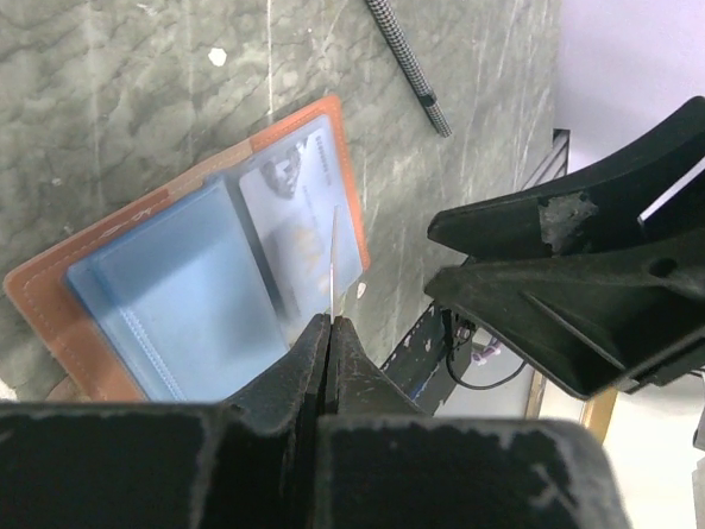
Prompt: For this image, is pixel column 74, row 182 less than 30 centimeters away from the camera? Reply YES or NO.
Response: YES

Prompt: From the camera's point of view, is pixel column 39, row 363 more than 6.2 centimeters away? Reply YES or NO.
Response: YES

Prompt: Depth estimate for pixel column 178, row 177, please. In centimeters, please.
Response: Pixel column 178, row 177 sits about 17.3 centimeters away.

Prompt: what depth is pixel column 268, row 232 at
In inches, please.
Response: Its depth is about 8.1 inches.

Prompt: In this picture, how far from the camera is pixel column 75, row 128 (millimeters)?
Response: Maybe 142 millimeters.

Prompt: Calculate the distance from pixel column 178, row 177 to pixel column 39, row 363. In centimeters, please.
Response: Just about 7.7 centimeters.

